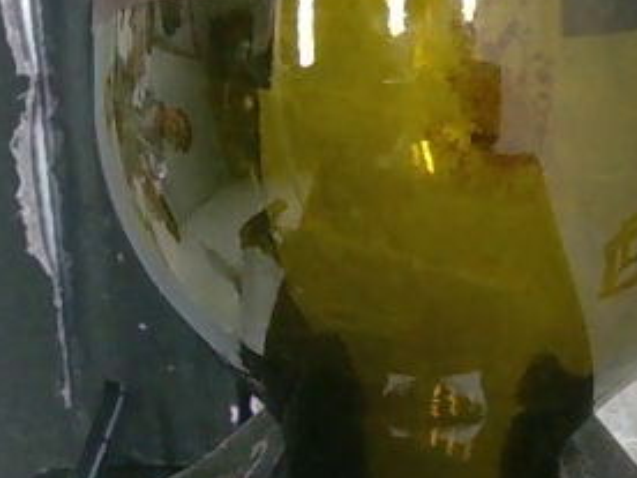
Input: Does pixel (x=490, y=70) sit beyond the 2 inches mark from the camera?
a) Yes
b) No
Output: a
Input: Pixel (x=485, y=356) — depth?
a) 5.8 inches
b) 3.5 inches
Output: b
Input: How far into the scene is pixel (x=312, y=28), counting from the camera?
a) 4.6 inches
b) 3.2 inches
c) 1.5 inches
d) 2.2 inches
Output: b
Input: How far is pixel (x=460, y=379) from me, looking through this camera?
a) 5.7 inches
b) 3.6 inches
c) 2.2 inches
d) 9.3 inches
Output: b
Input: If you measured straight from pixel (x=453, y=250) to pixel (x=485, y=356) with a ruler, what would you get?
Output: 0.4 inches
